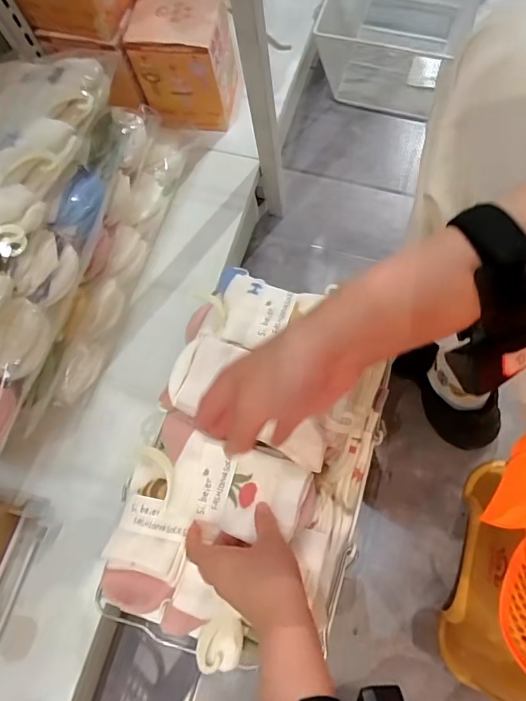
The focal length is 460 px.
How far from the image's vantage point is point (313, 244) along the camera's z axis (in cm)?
76.2

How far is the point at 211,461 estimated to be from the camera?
44.0 cm

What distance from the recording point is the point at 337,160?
0.809 meters

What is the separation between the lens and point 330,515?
0.463m

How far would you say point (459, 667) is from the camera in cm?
55.1

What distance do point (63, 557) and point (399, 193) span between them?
0.716 m

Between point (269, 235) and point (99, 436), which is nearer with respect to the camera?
point (99, 436)

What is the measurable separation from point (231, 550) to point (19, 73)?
516mm

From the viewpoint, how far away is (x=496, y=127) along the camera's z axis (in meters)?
0.285

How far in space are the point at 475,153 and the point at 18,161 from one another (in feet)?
1.355

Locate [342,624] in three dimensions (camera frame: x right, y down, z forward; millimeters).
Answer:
(105, 349, 595)

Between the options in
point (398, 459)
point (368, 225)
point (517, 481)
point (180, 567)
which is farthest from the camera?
point (368, 225)

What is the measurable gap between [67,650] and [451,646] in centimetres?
43.9

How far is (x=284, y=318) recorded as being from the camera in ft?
1.540

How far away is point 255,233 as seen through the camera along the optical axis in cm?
77.4

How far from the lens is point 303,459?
416 millimetres

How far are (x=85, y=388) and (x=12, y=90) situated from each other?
32.9 centimetres

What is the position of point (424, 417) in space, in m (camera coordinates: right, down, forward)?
(0.230, 0.094, 0.639)

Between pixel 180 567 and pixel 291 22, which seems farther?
pixel 291 22

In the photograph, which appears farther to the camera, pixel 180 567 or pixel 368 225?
pixel 368 225

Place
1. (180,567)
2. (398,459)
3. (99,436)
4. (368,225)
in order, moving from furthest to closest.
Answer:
(368,225), (398,459), (99,436), (180,567)

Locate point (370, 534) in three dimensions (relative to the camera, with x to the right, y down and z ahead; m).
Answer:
(0.148, 0.246, 0.618)

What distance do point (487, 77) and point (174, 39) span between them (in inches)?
17.39
